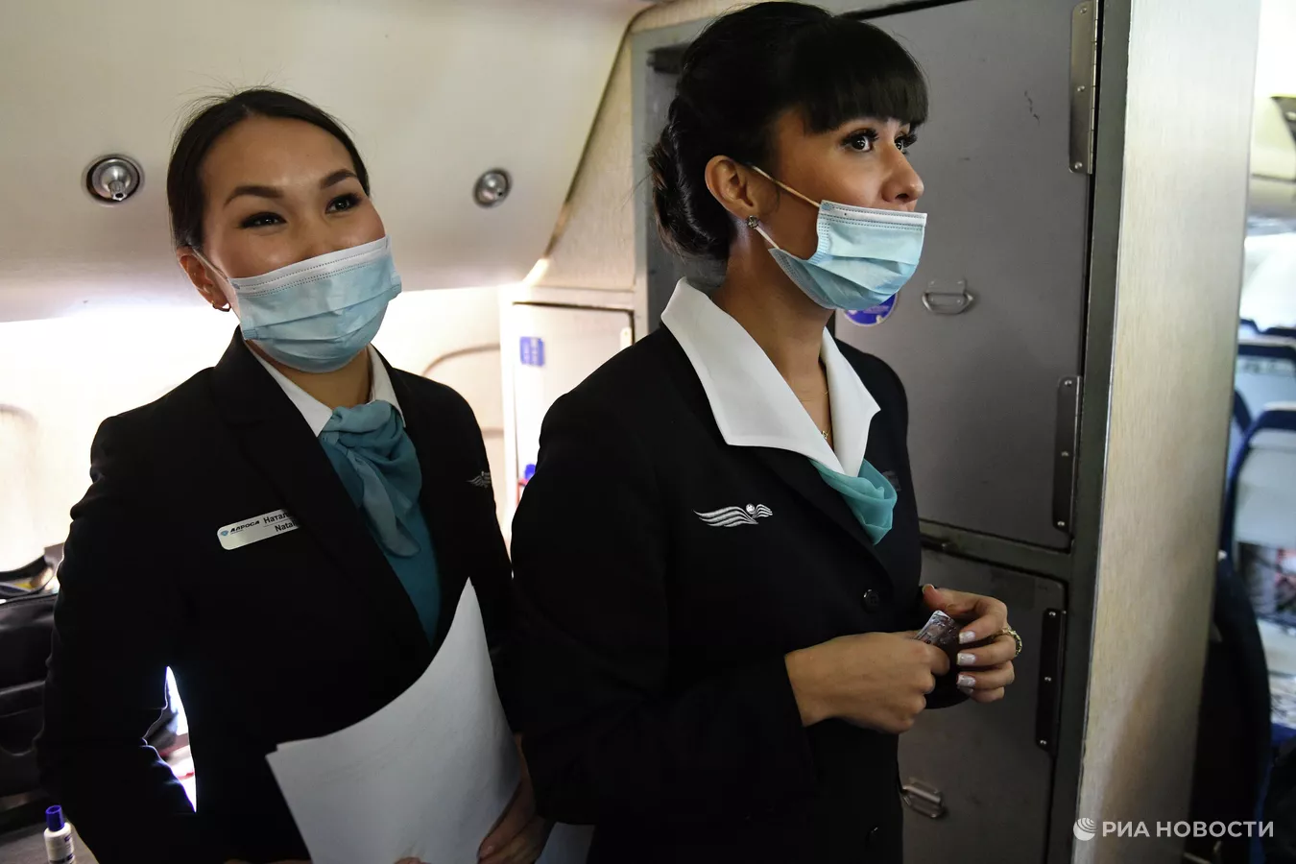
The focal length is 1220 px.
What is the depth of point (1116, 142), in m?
1.304
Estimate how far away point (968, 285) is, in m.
1.469
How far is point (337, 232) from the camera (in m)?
1.140
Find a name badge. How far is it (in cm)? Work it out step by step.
Pixel: (255, 529)
Endpoints: (219, 539), (292, 518)
Apparent size = √((292 - 219)² + (539 - 518)²) = 76 px
Real size ≈ 6.5 cm
Distance from the camera = focal length · real size / apparent size = 1220 · 6.5 / 76 = 104.3 cm
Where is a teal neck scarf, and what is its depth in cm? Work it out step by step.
Pixel: (388, 497)
Endpoints: (354, 410), (434, 642)
Apparent size = √((434 - 354)² + (642 - 410)²) = 245 px
Real size ≈ 22.8 cm
Distance from the camera = focal length · real size / apparent size = 1220 · 22.8 / 245 = 113.5 cm
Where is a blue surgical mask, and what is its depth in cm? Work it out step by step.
Pixel: (319, 304)
Endpoints: (244, 333), (399, 278)
Apparent size = √((399 - 244)² + (333 - 278)²) = 164 px
Real size ≈ 15.1 cm
Distance from the camera = focal length · real size / apparent size = 1220 · 15.1 / 164 = 112.3 cm
